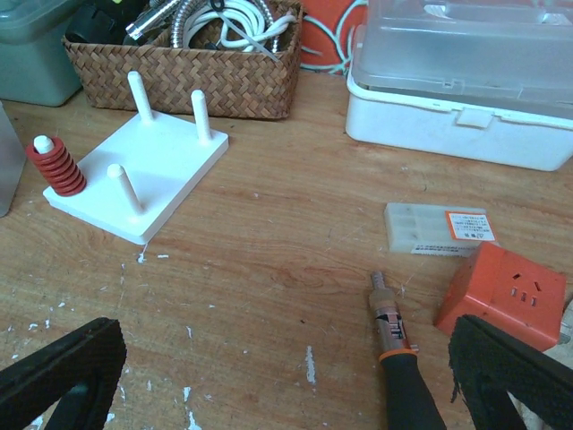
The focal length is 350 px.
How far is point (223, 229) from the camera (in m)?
0.335
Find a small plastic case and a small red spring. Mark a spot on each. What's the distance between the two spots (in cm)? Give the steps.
Small plastic case: at (439, 229), depth ≈ 32.1 cm
Small red spring: at (55, 167), depth ≈ 30.5 cm
Gap across the image ≈ 35.0 cm
Depth gap = 32.1 − 30.5 = 1.6 cm
Straight-line distance = √(gap across the image² + depth gap²) = √(35.0² + 1.6²) = 35.0 cm
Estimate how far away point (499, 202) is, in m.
0.369
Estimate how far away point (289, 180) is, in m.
0.379
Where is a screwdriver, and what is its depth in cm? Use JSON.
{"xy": [398, 358], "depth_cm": 24.1}
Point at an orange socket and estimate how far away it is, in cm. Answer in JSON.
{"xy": [510, 287], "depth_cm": 23.9}
